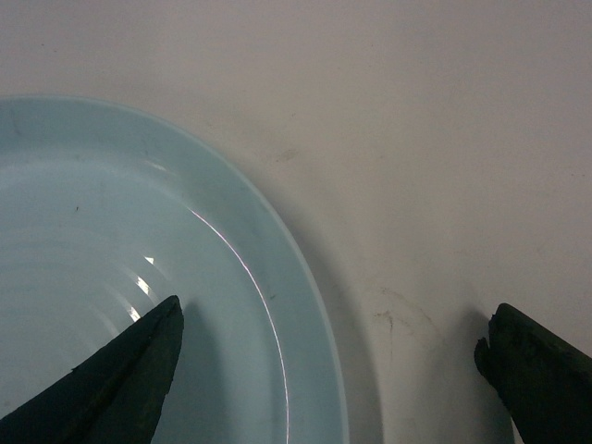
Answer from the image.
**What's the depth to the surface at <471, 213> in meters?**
about 0.113 meters

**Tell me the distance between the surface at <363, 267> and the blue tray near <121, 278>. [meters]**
about 0.069 meters

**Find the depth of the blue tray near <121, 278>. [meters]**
about 0.106 meters

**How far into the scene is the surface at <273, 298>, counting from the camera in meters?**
about 0.100 meters

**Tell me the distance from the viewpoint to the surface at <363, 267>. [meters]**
about 0.107 meters

